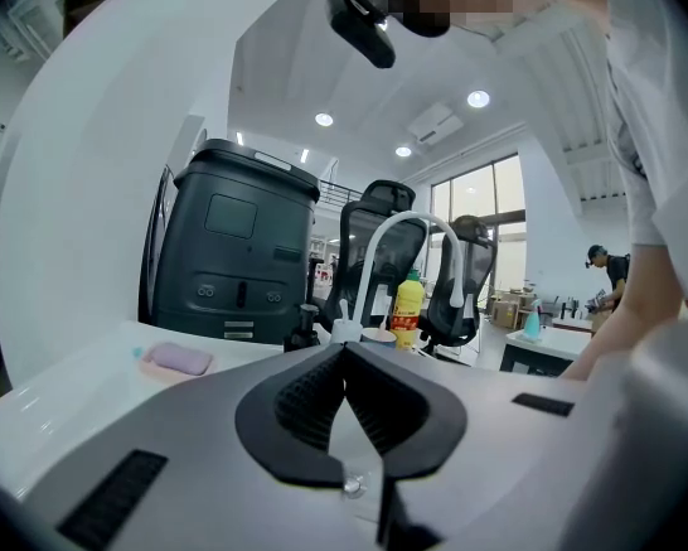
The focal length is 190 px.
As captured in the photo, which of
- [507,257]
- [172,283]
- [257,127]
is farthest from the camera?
[257,127]

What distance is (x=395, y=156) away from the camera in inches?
202.77

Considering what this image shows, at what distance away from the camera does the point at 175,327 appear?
45.8 centimetres

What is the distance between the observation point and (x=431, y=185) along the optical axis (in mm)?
5322

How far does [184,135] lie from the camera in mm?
1050

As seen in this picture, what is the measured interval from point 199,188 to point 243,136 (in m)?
6.03

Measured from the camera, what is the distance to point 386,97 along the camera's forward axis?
3239mm

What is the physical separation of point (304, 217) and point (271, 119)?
221.67 inches

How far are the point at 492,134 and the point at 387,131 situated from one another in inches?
104.53

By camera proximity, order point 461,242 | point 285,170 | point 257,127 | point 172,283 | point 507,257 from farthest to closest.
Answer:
point 257,127, point 507,257, point 461,242, point 285,170, point 172,283

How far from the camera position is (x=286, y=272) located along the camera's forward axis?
665 millimetres

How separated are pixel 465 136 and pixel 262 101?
5.29 metres

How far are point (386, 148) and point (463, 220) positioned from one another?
17.133 feet

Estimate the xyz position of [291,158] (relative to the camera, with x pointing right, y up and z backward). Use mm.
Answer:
(-1627, 3599, -5089)

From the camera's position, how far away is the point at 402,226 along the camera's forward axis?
88.8 cm

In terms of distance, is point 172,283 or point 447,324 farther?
point 447,324

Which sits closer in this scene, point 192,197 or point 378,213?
point 192,197

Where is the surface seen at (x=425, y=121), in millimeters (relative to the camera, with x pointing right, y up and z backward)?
(2049, 3785, -3619)

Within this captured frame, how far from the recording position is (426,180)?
17.511 ft

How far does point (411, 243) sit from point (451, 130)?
495.3 centimetres

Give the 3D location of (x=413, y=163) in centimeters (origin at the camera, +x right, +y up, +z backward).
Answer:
(224.6, 353.9, -521.0)

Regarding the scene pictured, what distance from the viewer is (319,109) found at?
3.78 metres

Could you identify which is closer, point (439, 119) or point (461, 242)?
point (461, 242)
